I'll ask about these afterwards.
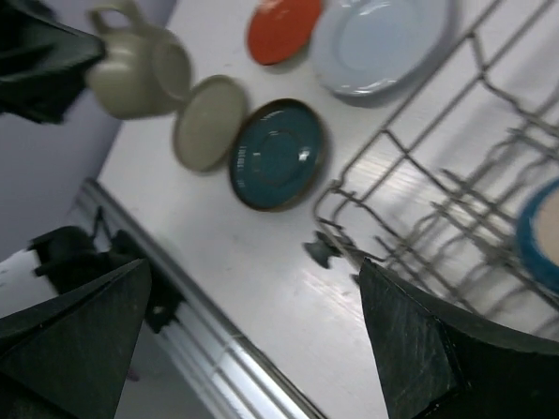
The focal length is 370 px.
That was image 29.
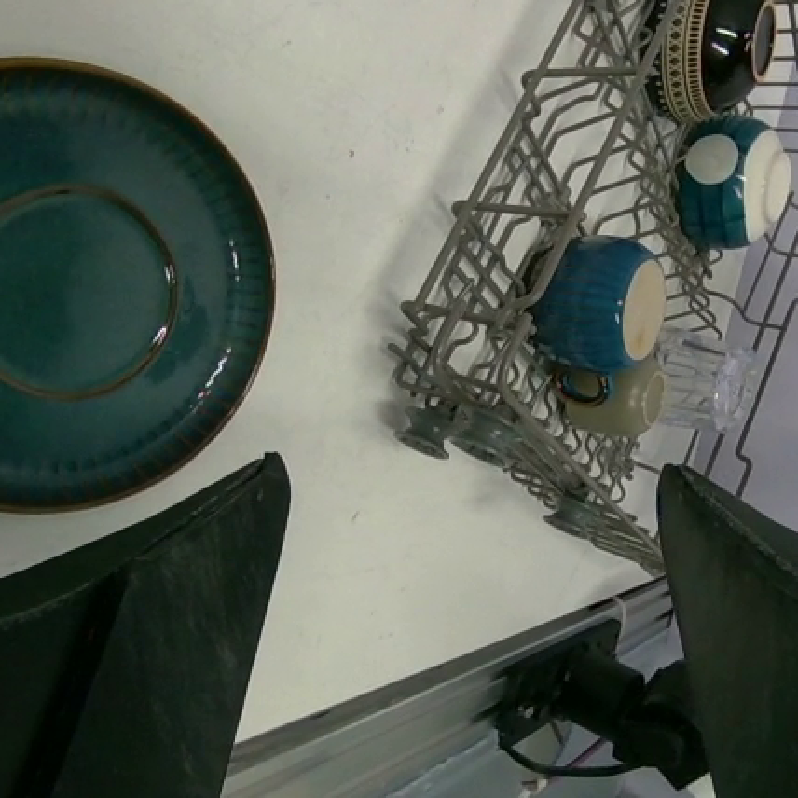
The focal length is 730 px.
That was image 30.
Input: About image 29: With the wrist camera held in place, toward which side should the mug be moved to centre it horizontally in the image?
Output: Right.
